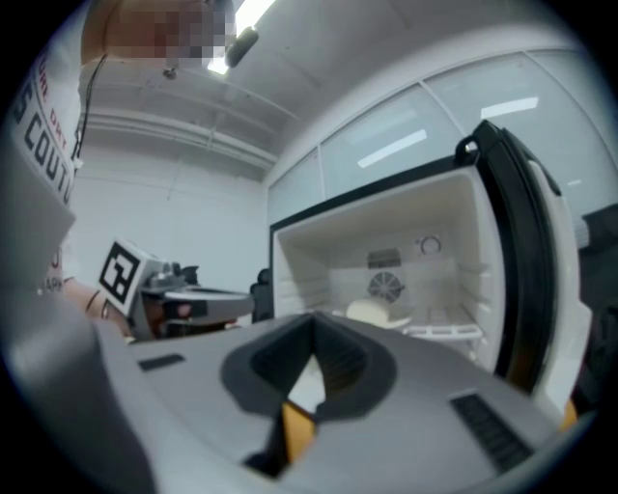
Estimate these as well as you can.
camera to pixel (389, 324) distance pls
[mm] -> 200
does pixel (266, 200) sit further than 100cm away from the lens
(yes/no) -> Yes.
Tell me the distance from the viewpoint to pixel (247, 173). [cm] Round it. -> 214
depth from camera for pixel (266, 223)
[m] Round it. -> 2.06
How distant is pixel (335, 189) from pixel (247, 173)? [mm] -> 1761
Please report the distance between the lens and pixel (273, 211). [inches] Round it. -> 76
